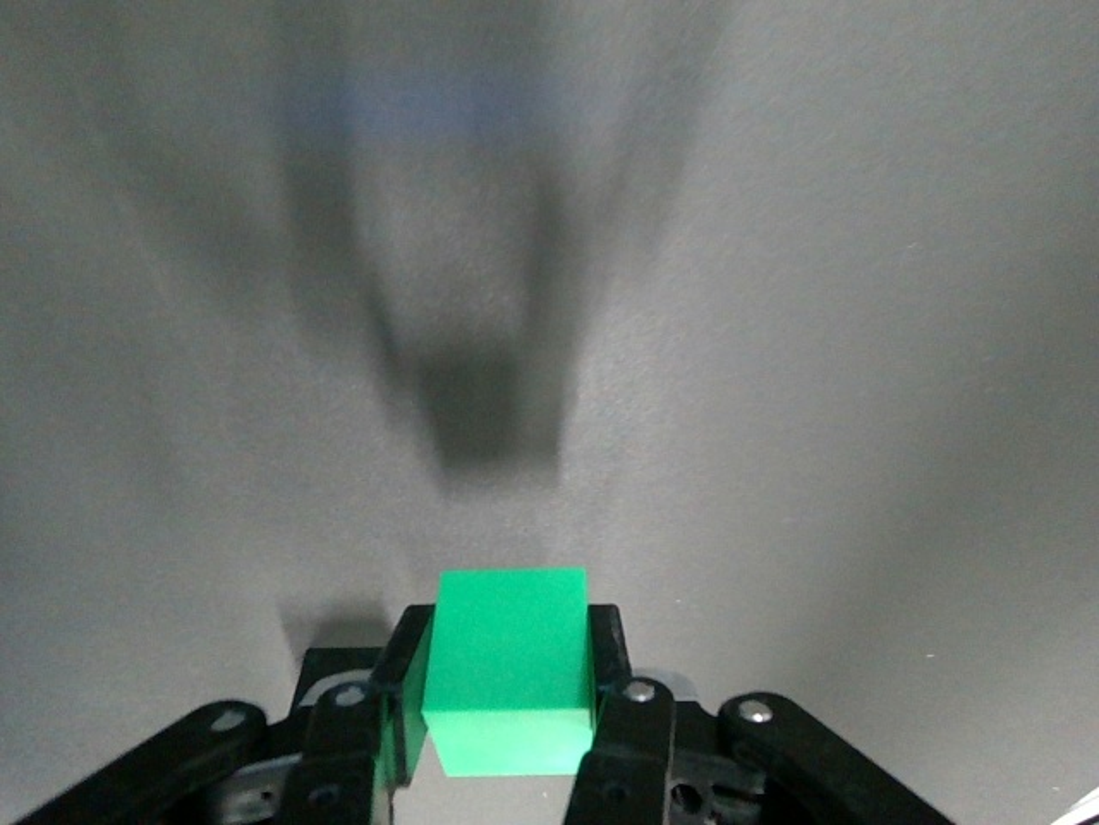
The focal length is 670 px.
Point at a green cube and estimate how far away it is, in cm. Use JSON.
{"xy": [509, 700], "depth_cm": 12.7}
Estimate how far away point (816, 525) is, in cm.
21.2
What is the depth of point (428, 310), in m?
0.161
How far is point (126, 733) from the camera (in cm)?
26.2
